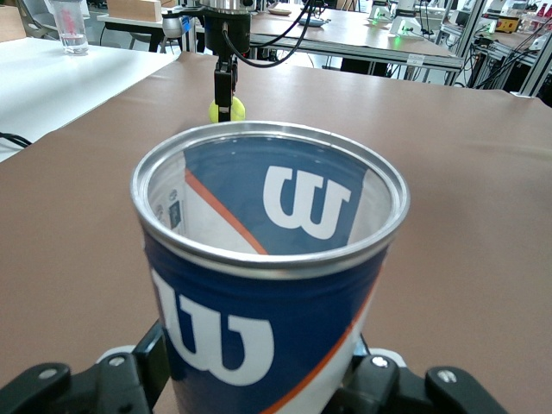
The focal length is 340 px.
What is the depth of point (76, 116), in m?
0.634
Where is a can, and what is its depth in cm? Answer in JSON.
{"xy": [267, 285], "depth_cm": 7.9}
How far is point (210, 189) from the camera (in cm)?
13.1
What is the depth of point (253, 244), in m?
0.144
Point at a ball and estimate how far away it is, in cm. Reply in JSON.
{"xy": [239, 110], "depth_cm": 60.5}
